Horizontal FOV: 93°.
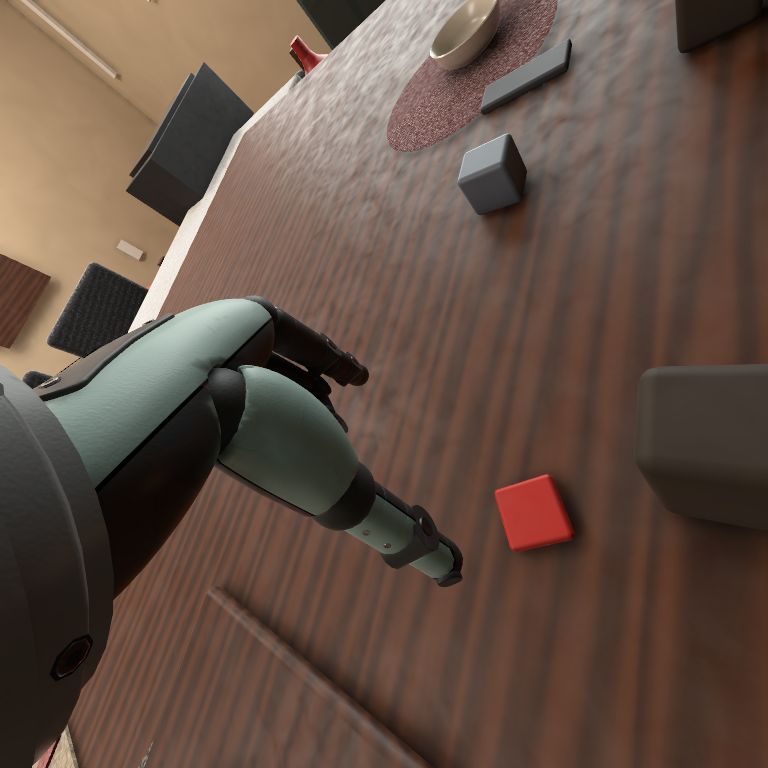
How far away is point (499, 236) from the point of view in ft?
1.428

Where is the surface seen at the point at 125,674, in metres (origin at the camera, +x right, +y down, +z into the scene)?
(-0.420, 0.472, 0.591)

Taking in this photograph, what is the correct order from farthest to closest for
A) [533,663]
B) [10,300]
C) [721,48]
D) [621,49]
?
[10,300] > [621,49] > [721,48] > [533,663]

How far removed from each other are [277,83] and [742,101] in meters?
3.851

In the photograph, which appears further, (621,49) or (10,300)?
(10,300)

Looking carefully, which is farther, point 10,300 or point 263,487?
point 10,300

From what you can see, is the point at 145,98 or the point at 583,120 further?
the point at 145,98

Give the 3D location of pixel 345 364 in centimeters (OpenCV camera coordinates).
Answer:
(-1.7, -0.9, 16.0)

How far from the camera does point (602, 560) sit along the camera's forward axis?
0.259 m

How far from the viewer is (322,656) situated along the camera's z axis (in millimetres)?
373

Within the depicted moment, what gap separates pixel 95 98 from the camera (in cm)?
347.3

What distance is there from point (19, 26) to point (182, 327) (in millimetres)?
5252

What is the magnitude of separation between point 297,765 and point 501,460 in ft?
1.068

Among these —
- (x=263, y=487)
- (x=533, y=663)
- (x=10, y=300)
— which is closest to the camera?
(x=263, y=487)

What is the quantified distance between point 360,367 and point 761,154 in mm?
380

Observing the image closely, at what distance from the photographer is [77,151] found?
3375 millimetres

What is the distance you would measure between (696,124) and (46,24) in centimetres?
513.5

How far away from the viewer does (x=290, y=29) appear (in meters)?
2.711

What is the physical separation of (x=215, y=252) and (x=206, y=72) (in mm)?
1271

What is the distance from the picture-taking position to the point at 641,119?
37.3 cm

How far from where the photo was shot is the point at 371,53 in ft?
3.145

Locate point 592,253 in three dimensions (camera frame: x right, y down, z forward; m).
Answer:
(0.202, -0.126, 0.352)

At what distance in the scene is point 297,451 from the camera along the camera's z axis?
7.8 centimetres
